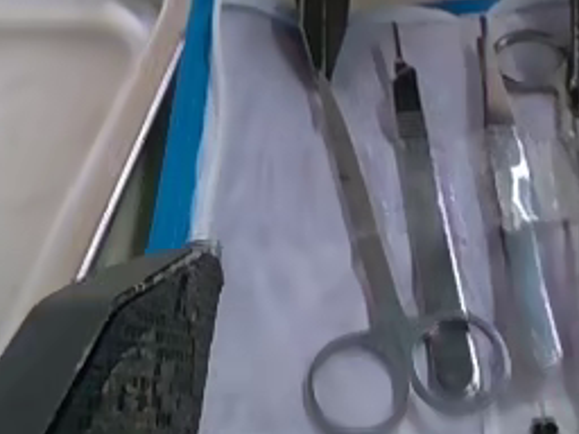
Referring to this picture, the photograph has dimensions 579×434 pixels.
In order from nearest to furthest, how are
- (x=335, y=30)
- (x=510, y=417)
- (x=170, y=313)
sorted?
(x=170, y=313)
(x=510, y=417)
(x=335, y=30)

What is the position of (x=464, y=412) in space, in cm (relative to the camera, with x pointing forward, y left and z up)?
(20.1, -4.0, -4.4)

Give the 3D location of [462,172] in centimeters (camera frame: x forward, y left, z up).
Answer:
(24.2, -4.8, 1.2)

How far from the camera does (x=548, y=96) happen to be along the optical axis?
0.251m

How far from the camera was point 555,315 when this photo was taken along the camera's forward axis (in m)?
0.209

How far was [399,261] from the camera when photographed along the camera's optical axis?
9.00 inches

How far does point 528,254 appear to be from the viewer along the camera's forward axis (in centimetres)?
22.1

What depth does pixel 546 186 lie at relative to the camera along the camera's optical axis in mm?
233

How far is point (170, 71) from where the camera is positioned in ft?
0.890

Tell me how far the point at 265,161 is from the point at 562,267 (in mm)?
87

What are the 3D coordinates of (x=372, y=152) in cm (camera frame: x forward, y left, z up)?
(25.0, -2.4, 1.8)

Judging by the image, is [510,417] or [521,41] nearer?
[510,417]

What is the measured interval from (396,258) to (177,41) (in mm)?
100

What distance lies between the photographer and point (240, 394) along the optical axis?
0.215 metres

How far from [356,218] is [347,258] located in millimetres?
13

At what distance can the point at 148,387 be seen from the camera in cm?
8.2

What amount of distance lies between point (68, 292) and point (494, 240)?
16.1 centimetres

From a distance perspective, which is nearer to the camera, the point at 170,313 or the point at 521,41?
the point at 170,313

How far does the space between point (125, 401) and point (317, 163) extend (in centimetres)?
17.7

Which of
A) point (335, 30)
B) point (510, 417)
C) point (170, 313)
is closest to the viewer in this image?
point (170, 313)

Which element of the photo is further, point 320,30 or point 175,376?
point 320,30

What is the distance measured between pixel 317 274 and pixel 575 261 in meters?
0.065

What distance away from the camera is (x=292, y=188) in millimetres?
246
